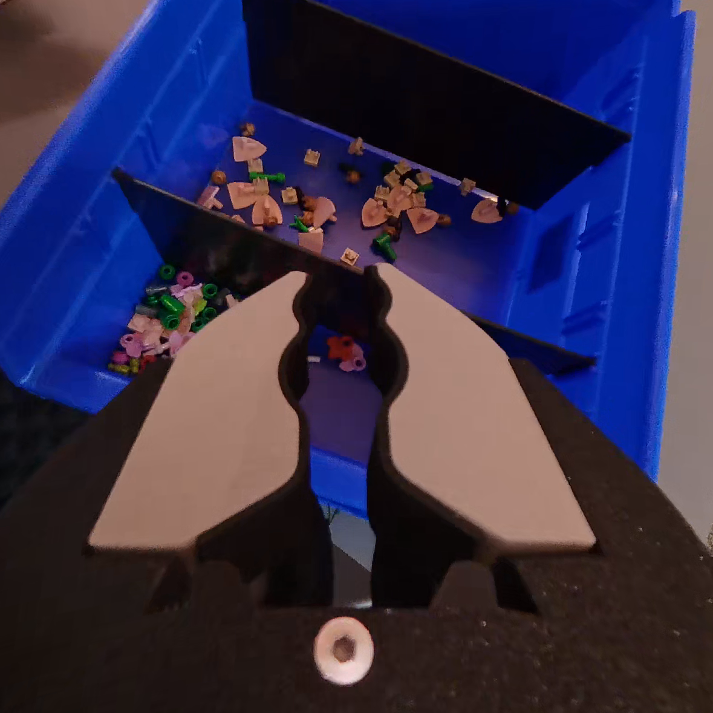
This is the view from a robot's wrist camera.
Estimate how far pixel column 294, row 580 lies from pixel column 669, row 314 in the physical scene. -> Straight line: 18.4 centimeters.
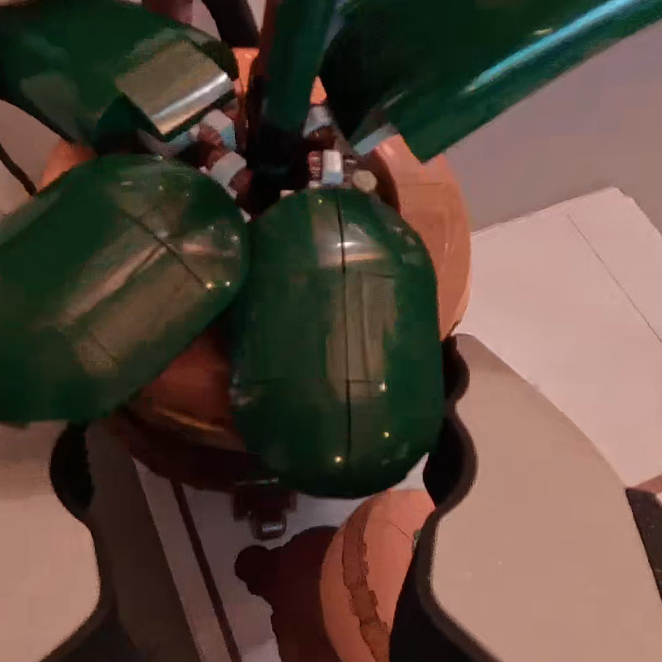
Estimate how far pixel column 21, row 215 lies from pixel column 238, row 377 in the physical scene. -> Straight line: 3.7 centimeters.
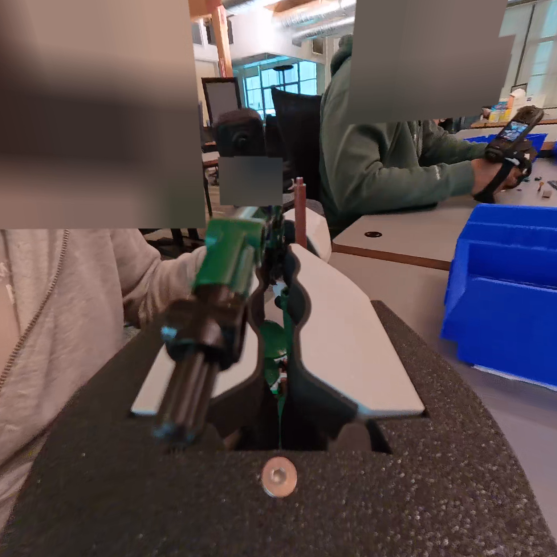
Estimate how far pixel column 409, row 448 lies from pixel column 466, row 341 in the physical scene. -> Straight line: 26.6 centimeters.
